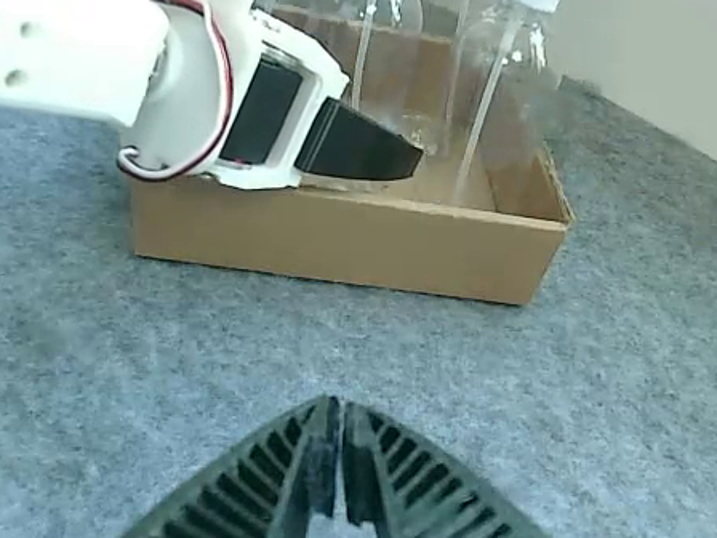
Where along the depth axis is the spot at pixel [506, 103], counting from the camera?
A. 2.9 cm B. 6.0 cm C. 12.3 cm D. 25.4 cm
D
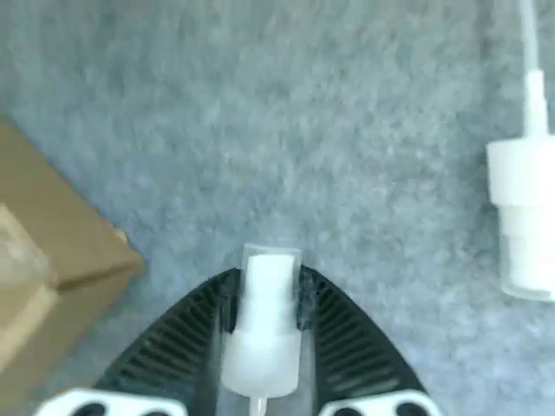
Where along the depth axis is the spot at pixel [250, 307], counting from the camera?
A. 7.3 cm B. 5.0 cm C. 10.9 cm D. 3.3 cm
C
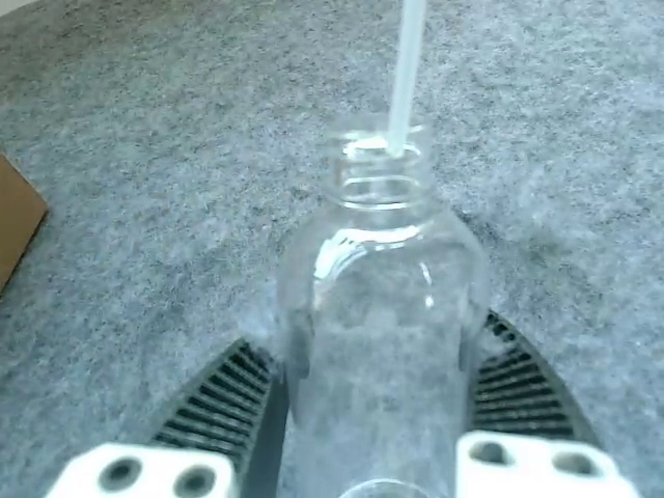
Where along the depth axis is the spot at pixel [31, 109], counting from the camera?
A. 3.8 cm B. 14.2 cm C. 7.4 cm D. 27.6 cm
D
